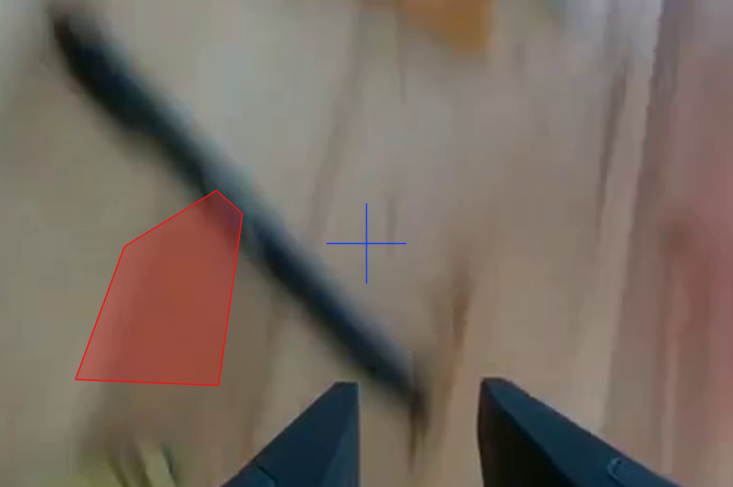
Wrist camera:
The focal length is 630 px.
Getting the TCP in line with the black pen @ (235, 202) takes 4.2 cm left and 2.3 cm up.
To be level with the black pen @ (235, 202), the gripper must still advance 6.4 cm.
